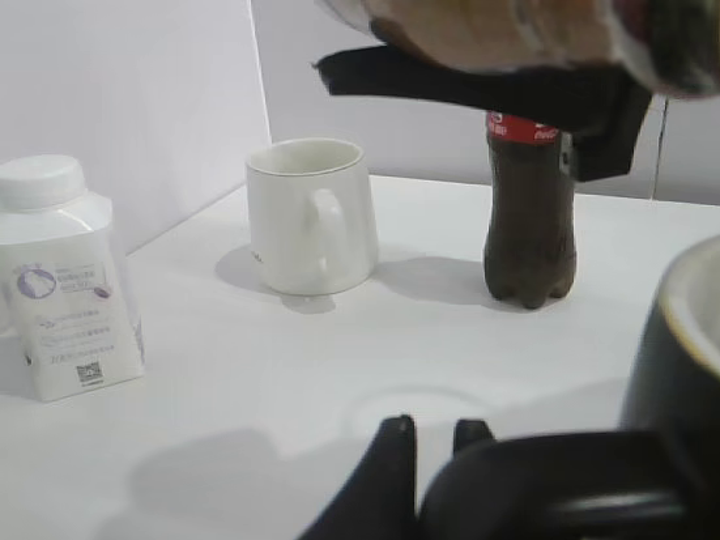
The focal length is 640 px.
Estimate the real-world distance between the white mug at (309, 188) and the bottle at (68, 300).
Going straight from the white mug at (309, 188) to the bottle at (68, 300) covers 15.1 cm.
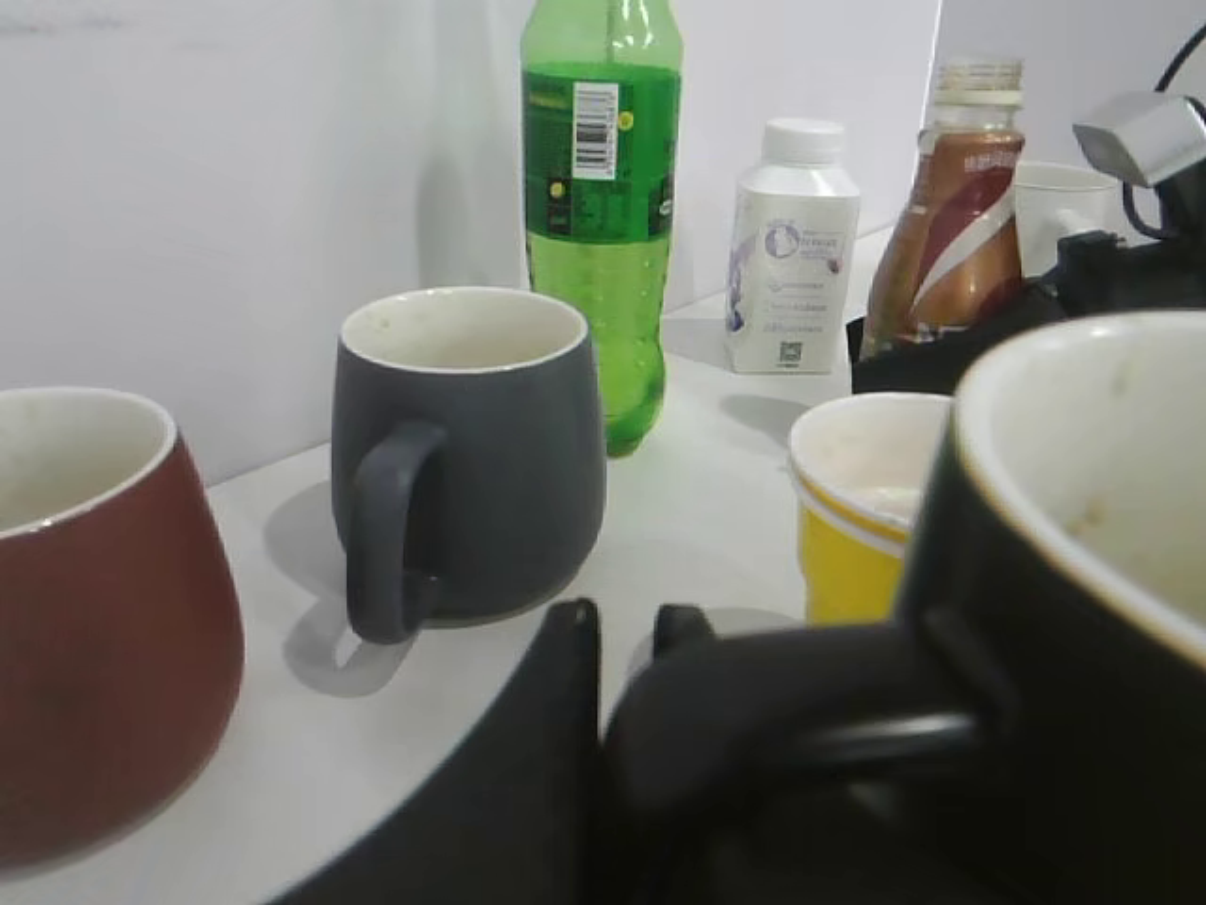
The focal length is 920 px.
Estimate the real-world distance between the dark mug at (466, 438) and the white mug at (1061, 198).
Going straight from the dark mug at (466, 438) to the white mug at (1061, 198) covers 38.4 cm.
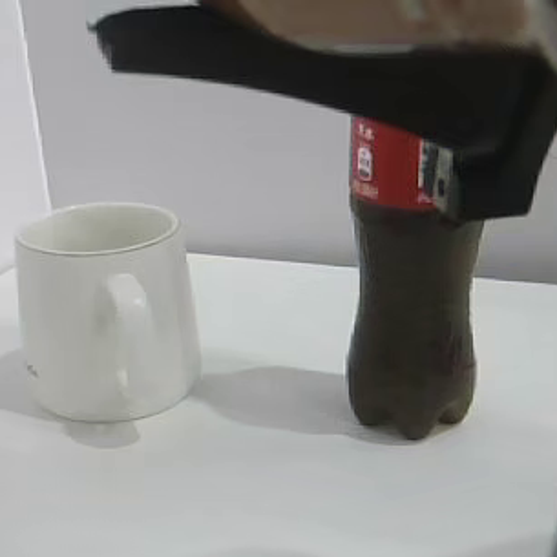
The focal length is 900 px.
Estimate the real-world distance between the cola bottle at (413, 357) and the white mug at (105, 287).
Going straight from the cola bottle at (413, 357) to the white mug at (105, 287) covers 14.4 cm.
